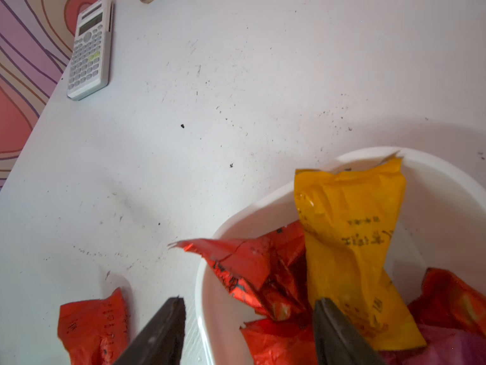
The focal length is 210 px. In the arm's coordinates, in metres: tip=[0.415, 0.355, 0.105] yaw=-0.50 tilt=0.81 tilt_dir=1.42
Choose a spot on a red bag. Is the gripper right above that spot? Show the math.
Red bag: at (91, 330)
Where the gripper would land: (273, 298)
Error right in the image ~ -0.187 m
Error up in the image ~ -0.043 m
Image right, in the arm's axes = (cos(yaw), sin(yaw)) = (cos(-0.50), sin(-0.50)) = (0.878, -0.479)
Image up, in the arm's axes = (-sin(yaw), cos(yaw)) = (0.479, 0.878)
Move = error right * image right + error up * image up = -0.187 * (0.878, -0.479) + (-0.043) * (0.479, 0.878) = (-0.185, 0.052) m
Goal = tip + move = (0.415, 0.355) + (-0.185, 0.052) = (0.230, 0.407) m
Length of the move = sqrt((-0.185)**2 + 0.052**2) = 0.192 m
Lined up (within 0.02 m)? 0.192 >= 0.02, so no
